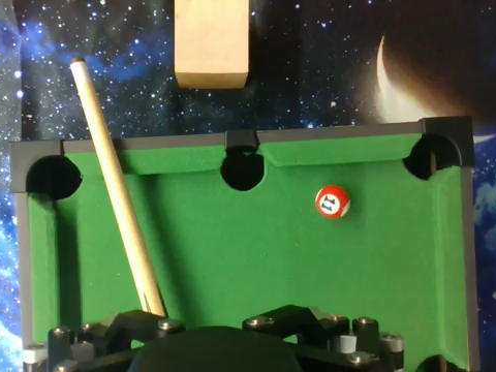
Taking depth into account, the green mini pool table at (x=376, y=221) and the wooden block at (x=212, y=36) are 19 centimeters apart.
